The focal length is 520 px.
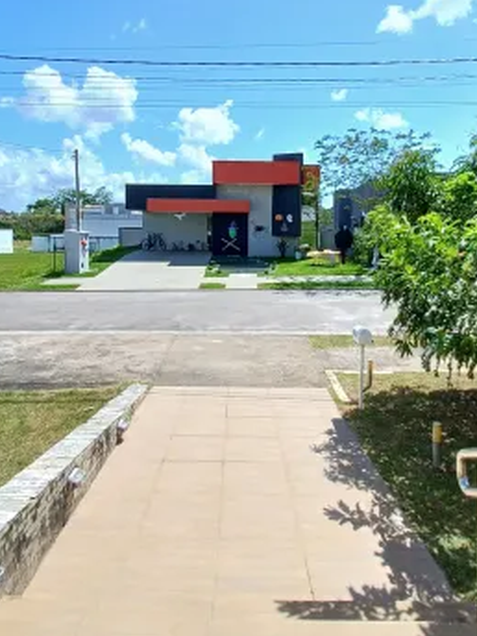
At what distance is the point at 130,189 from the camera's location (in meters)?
26.8

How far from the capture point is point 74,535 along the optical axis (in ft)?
13.7

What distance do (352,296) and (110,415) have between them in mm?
12336

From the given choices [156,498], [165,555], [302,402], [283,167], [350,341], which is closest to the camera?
[165,555]

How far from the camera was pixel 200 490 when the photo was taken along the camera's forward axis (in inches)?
190

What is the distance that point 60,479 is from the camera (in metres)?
4.21

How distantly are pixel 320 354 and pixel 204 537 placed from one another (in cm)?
617

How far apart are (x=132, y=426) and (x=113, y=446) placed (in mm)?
621

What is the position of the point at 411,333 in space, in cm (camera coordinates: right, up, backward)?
(175, -12, -531)

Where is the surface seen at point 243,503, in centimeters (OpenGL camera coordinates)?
(4, -150, -462)

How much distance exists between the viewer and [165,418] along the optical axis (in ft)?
21.5

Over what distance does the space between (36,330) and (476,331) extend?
1010 cm

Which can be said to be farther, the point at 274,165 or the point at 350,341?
the point at 274,165

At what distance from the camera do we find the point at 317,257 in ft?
86.8

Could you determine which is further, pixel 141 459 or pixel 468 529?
pixel 141 459

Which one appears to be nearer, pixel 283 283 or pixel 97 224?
pixel 283 283

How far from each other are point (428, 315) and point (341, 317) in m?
8.92

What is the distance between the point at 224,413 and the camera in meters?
6.75

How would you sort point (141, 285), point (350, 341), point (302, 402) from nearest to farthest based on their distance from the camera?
point (302, 402)
point (350, 341)
point (141, 285)

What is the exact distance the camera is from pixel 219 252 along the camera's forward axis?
1086 inches

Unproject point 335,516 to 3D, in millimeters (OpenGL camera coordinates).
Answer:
(781, -1543, -4433)

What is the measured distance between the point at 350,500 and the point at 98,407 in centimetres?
347

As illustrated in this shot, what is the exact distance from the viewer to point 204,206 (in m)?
25.7
